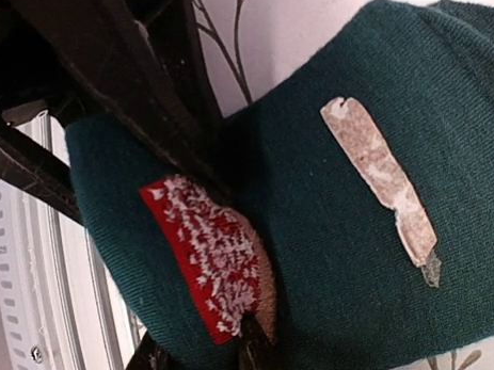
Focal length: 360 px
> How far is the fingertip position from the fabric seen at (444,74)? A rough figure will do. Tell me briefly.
Around 9 centimeters, I'd say.
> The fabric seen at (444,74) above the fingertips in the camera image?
Yes.
